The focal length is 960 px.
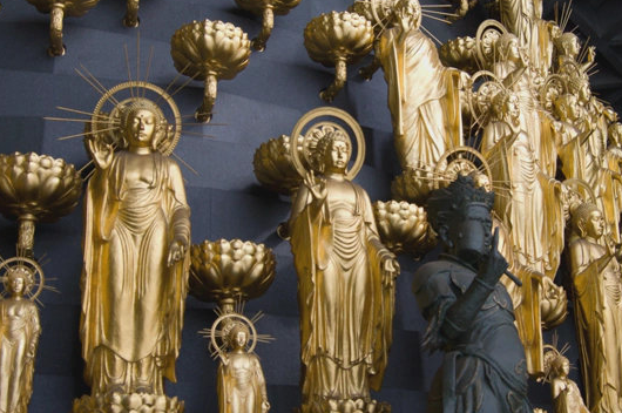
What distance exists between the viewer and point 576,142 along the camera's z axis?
25.6ft

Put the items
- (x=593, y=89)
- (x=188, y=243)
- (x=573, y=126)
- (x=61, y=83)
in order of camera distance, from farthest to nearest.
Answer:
(x=593, y=89)
(x=573, y=126)
(x=61, y=83)
(x=188, y=243)

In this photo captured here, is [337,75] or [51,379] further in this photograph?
[337,75]

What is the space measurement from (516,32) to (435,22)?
689mm

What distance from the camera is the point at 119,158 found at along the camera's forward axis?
5437mm

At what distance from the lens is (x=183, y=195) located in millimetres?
5471

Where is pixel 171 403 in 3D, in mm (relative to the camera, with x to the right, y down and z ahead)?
(-712, 1011, 4992)

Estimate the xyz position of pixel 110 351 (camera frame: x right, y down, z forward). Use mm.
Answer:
(-1036, 752, 5057)

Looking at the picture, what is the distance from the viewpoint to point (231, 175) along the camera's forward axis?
618 centimetres

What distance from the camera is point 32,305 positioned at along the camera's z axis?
502 cm

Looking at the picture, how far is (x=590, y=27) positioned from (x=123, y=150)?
30.9 feet

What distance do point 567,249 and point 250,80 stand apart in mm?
2753

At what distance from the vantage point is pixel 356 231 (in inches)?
221

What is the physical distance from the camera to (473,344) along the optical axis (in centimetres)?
427

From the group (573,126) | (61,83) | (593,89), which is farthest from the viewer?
(593,89)

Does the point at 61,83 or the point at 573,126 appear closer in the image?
the point at 61,83

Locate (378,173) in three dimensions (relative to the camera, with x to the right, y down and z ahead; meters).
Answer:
(0.48, -0.24, 6.83)

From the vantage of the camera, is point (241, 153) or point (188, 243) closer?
point (188, 243)

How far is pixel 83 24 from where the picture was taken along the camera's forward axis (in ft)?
20.8

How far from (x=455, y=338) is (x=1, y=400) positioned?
2.26 metres

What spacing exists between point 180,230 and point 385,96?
259 cm

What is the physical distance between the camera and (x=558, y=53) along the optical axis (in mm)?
8641

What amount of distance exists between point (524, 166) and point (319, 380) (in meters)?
2.42
